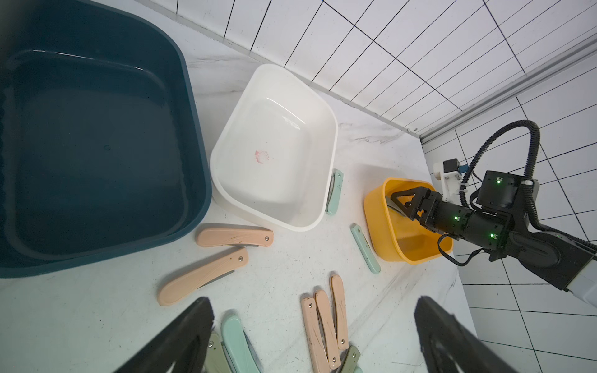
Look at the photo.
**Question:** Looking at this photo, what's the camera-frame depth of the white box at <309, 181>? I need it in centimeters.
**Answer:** 37.2 cm, roughly.

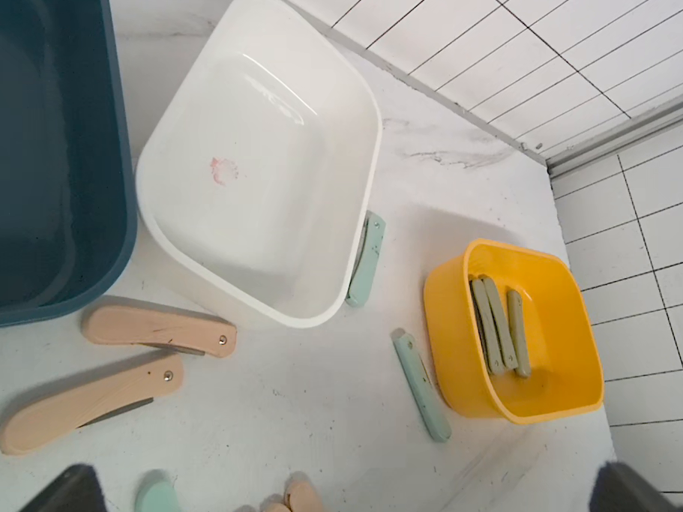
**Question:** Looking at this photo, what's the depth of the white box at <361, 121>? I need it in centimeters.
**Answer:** 45.5 cm, roughly.

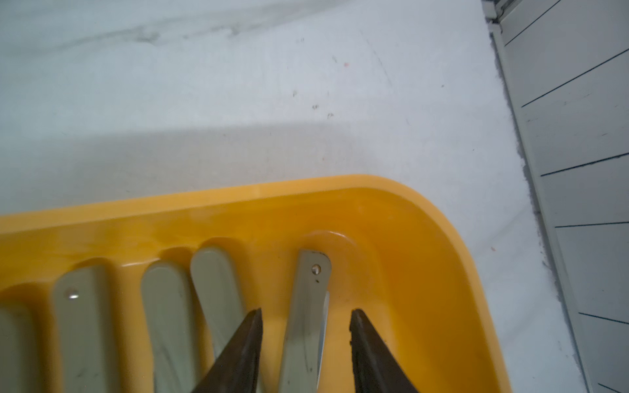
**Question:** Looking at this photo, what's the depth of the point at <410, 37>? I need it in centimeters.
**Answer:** 20.8 cm, roughly.

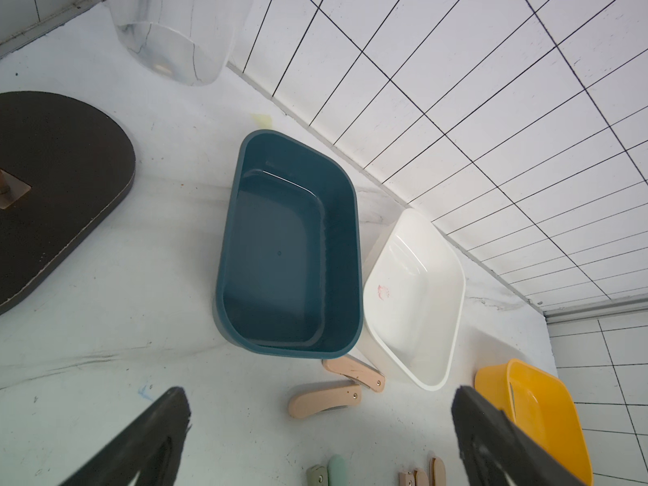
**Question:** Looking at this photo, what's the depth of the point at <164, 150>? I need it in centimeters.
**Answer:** 31.2 cm, roughly.

